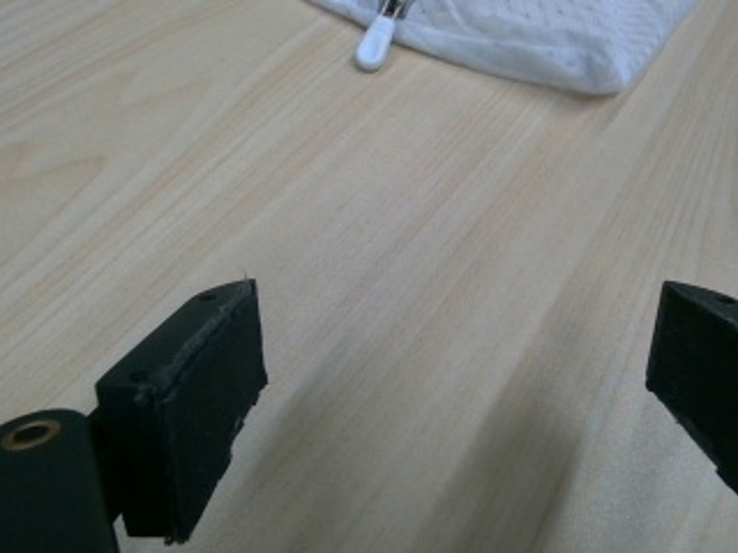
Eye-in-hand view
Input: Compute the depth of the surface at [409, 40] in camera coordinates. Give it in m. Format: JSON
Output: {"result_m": 0.182}
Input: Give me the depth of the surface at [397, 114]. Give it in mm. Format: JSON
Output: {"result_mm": 165}
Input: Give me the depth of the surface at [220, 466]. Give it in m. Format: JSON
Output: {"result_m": 0.078}
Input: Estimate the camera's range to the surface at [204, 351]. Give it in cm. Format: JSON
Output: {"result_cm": 7.3}
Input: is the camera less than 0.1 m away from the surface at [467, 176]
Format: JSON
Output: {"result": false}
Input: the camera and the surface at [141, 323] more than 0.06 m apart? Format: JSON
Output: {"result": true}
